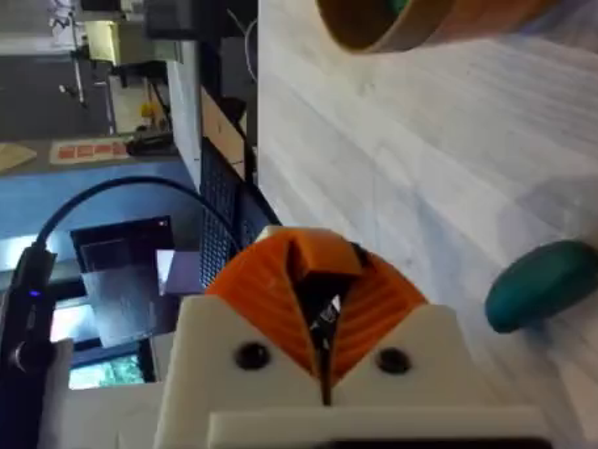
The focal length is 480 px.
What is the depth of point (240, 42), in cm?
106.0
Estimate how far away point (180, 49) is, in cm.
224.9
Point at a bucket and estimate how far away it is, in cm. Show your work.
Pixel: (371, 25)
Endpoints: (327, 26), (519, 26)
Span in the image = 519 - 327 = 192 px
Real span: about 10.2 cm
Depth = focal length * real span / span in the image = 480 * 10.2 / 192 = 25.5 cm
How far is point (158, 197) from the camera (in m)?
3.025
